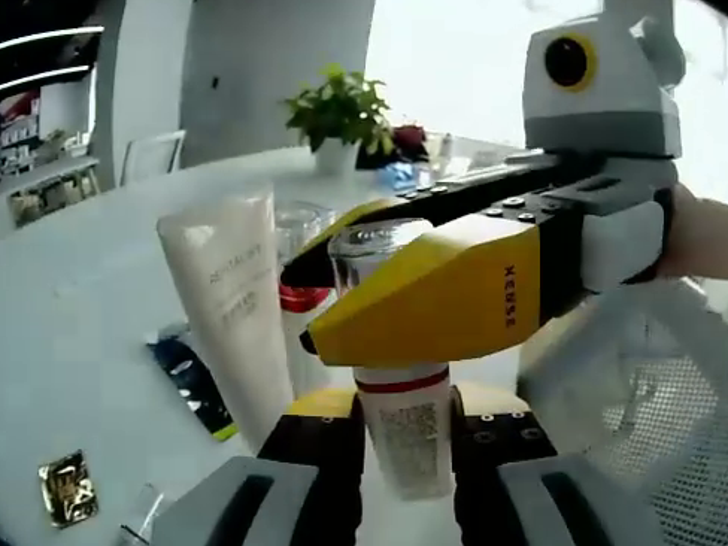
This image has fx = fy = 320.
[request] How far into the scene is the point at <181, 373>, counting from the camera, in inches?
[reply] Estimated at 9.8 in.
[request] How far into the scene is the point at <609, 172>, counting from the camera, in inches?
[reply] Estimated at 3.1 in.
[request] How far into the scene is the point at <155, 63>, counting from the camera, in inches?
[reply] Estimated at 66.8 in.
[request] How far into the scene is the point at <576, 185>, counting from the camera, in inches?
[reply] Estimated at 3.0 in.
[request] How far into the scene is the point at <258, 203>, counting from the camera, in inches?
[reply] Estimated at 5.0 in.
[request] How far into the scene is the point at <261, 226>, counting from the camera, in inches?
[reply] Estimated at 5.1 in.
[request] From where this photo was taken, how far away is the point at <416, 60>, in inches?
[reply] Approximately 74.7 in.
